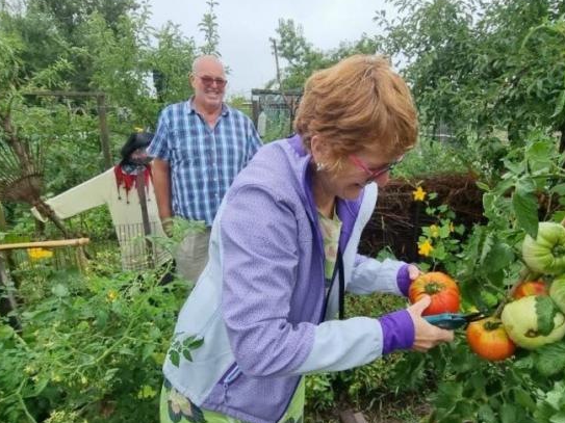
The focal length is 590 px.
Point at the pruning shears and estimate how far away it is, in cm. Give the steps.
Pixel: (454, 319)
Endpoints: (424, 318), (485, 316)
Size in the image = sqrt((485 - 424)**2 + (318 - 316)**2) = 61 px
True size ~ 10.4 cm
Depth = focal length * true size / size in the image = 590 * 10.4 / 61 = 100.6 cm
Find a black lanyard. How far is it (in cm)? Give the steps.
Pixel: (341, 282)
Endpoints: (338, 241), (339, 318)
Size in the image = sqrt((339 - 338)**2 + (318 - 241)**2) = 77 px
True size ~ 16.0 cm
Depth = focal length * true size / size in the image = 590 * 16.0 / 77 = 122.6 cm
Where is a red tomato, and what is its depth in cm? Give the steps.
Pixel: (436, 292)
Endpoints: (412, 283), (459, 302)
Size in the image = sqrt((459 - 412)**2 + (302 - 283)**2) = 51 px
True size ~ 9.1 cm
Depth = focal length * true size / size in the image = 590 * 9.1 / 51 = 105.3 cm
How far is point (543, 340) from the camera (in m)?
0.835
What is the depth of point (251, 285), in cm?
97.2
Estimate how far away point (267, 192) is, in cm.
100.8
